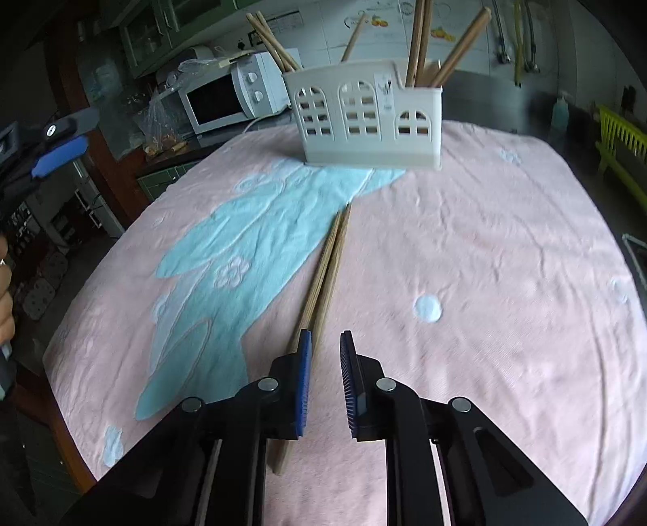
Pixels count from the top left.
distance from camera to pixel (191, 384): 158 mm
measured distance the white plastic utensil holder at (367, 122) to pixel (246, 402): 305 mm
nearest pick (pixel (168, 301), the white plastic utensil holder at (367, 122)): pixel (168, 301)
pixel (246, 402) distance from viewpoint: 68 mm
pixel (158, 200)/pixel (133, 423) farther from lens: pixel (158, 200)
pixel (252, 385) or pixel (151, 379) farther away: pixel (151, 379)
